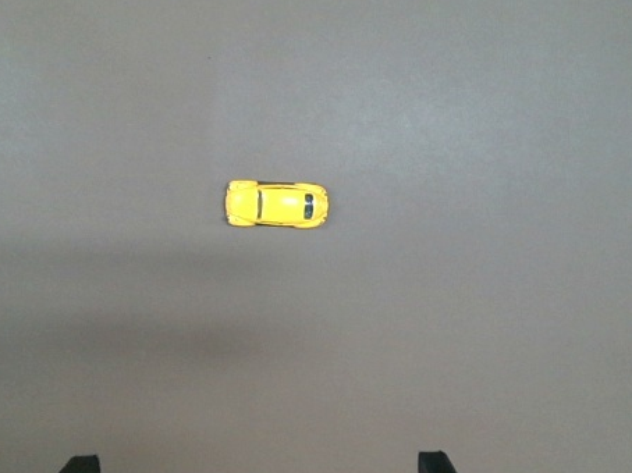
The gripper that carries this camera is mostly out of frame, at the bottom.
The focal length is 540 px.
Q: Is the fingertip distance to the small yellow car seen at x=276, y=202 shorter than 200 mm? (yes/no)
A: no
